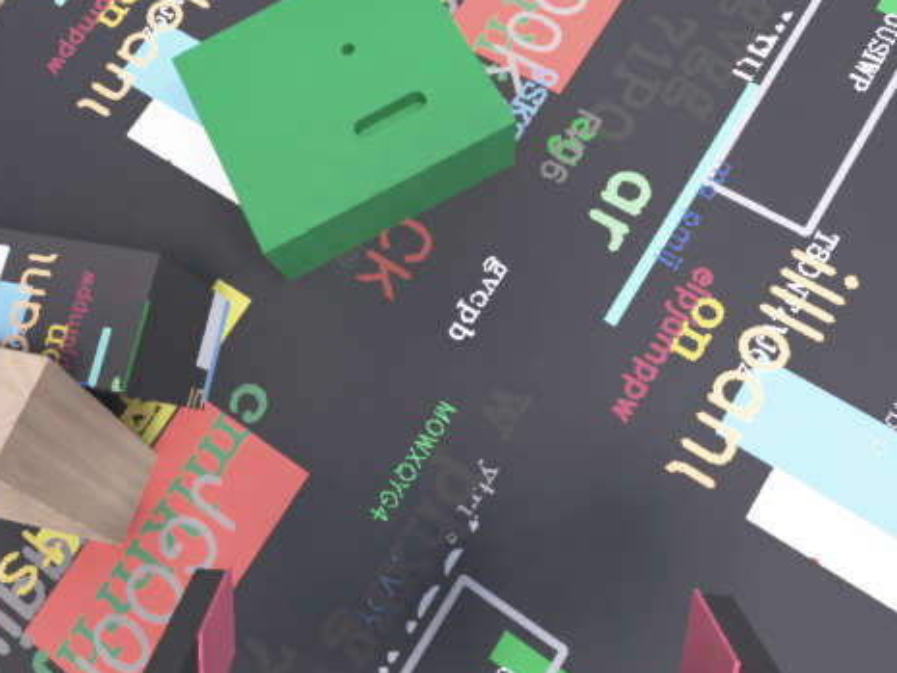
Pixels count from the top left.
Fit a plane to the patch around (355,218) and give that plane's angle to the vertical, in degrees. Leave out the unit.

0

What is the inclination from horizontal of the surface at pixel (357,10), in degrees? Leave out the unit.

0

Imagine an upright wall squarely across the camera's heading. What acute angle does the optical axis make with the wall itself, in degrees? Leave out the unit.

12

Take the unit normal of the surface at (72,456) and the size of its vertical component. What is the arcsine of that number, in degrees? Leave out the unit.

0

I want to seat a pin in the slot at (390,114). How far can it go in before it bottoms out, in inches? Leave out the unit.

0.3

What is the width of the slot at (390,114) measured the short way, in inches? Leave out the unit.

0.3

